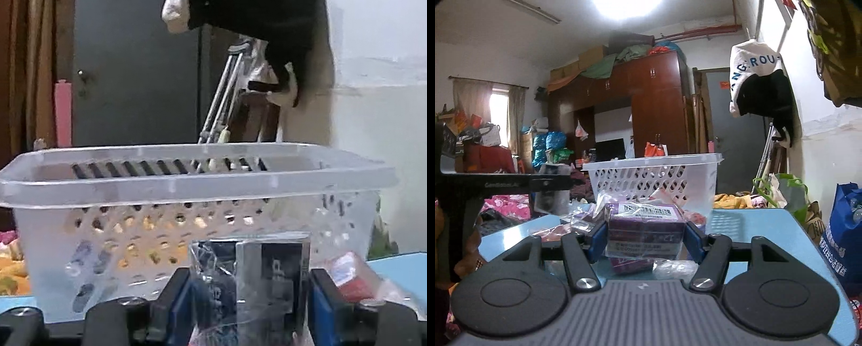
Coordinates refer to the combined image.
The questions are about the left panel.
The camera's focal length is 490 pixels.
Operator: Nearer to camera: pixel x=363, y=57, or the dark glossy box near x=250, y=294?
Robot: dark glossy box near x=250, y=294
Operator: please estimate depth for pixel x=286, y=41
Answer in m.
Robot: 1.44
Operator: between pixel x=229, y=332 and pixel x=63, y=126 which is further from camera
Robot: pixel x=63, y=126
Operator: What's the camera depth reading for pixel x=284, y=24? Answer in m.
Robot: 1.41
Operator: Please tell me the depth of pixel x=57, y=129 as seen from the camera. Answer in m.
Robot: 2.72
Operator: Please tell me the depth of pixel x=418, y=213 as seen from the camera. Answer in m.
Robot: 1.08
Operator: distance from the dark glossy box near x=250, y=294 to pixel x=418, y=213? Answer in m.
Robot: 1.07
